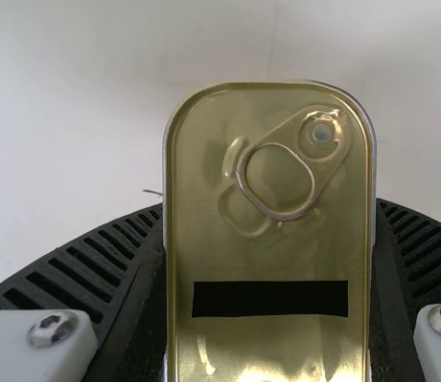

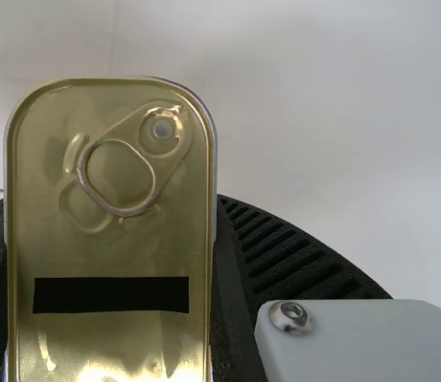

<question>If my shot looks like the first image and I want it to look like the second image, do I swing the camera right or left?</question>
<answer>right</answer>
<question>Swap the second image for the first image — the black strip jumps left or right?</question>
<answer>right</answer>
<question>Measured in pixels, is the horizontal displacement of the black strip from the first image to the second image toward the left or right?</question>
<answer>left</answer>
